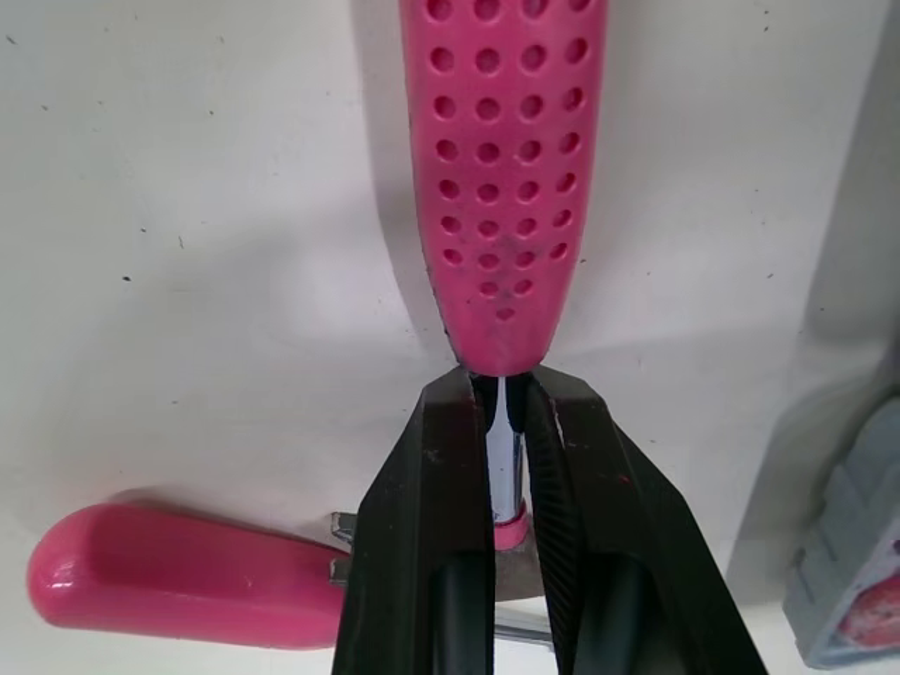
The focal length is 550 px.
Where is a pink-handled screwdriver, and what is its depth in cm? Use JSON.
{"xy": [170, 577], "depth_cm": 10.7}
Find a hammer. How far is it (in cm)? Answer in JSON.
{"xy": [505, 169], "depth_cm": 6.5}
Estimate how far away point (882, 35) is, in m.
0.07
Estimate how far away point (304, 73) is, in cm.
7.0
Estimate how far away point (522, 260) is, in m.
0.07
